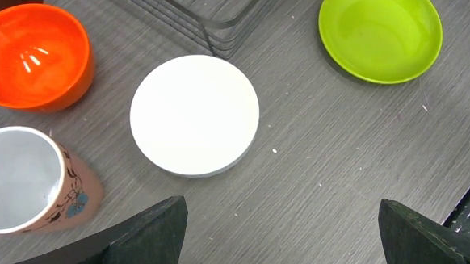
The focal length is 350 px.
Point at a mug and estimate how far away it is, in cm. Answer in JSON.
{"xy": [24, 188], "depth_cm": 31.7}
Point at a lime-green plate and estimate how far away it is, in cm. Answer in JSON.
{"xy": [379, 17], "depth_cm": 43.6}
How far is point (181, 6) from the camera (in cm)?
29.4
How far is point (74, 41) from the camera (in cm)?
35.6
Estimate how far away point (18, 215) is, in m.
0.299
